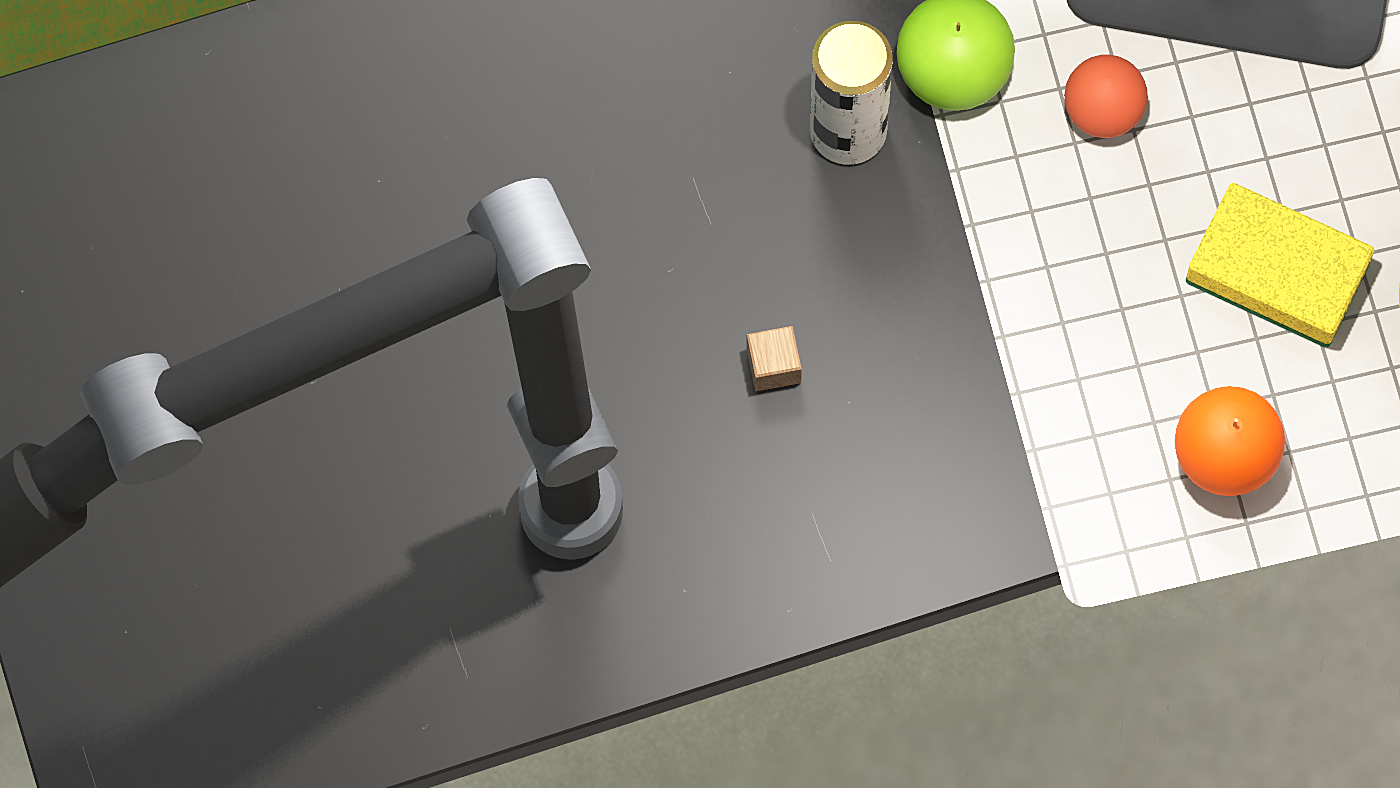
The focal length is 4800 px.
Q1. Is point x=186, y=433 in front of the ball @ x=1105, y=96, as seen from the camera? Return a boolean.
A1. True

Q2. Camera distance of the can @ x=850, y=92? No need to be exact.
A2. 10 feet

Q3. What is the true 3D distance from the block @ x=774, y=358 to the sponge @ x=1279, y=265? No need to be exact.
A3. 1 foot

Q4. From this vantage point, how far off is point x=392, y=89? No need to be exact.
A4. 11 feet

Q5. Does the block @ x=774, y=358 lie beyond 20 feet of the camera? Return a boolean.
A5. False

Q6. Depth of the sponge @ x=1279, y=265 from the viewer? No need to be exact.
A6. 11 feet

